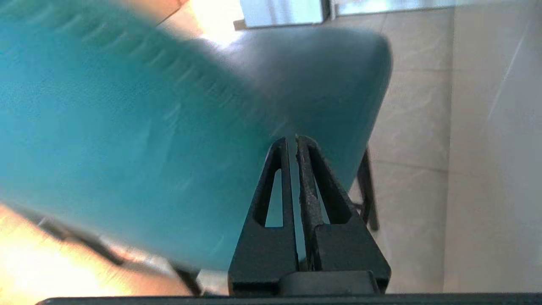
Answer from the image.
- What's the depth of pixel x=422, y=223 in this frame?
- Roughly 78.2 centimetres from the viewpoint.
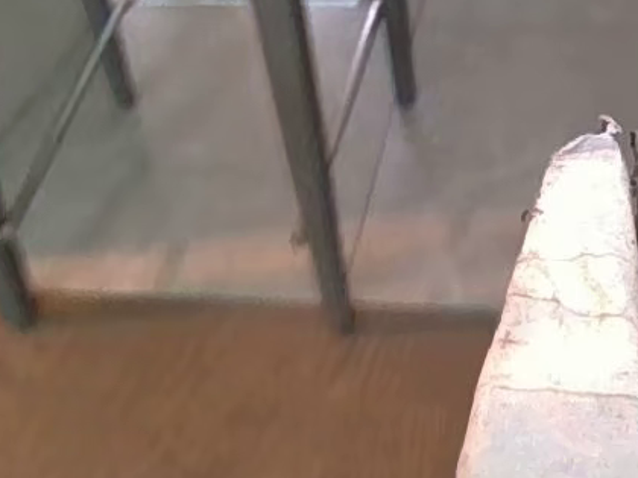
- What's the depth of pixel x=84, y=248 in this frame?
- Roughly 124.2 centimetres from the viewpoint.
